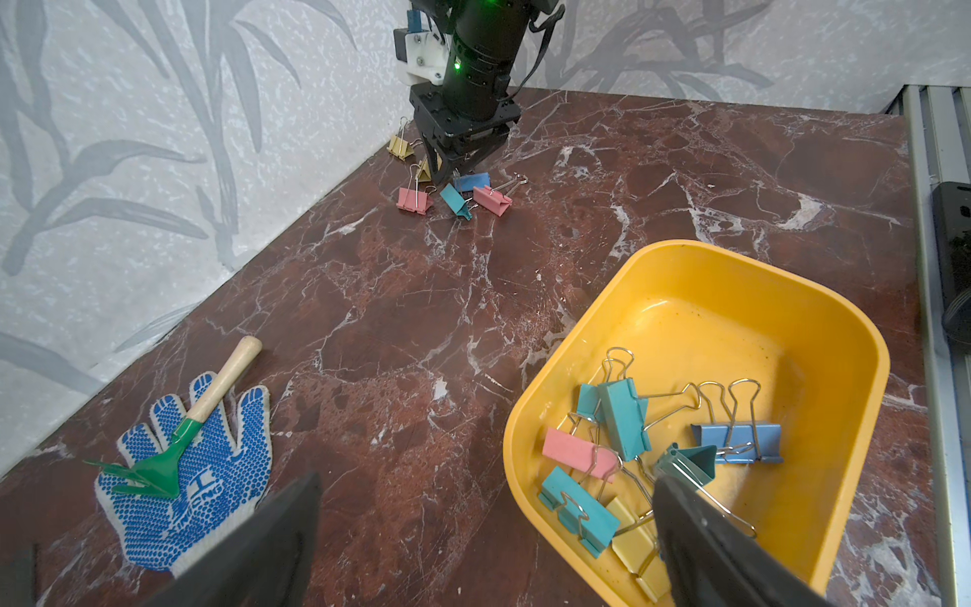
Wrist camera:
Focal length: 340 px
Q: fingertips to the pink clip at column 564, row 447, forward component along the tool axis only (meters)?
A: About 0.113 meters.
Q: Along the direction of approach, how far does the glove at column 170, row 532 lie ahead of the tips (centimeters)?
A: About 10.8 centimeters.
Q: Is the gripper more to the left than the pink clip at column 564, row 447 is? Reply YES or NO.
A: YES.
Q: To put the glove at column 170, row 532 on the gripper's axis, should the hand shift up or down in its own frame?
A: Down.
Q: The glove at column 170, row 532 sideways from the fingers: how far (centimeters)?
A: 25.9 centimeters to the left.
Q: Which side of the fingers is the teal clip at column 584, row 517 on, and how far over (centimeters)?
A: 6.5 centimeters to the right.
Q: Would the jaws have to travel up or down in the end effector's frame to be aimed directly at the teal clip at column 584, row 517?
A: Down.
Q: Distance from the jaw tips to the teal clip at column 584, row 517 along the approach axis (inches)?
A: About 2.9 inches.
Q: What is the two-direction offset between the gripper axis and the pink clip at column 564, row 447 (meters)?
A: 0.059 meters to the right, 0.112 meters down.
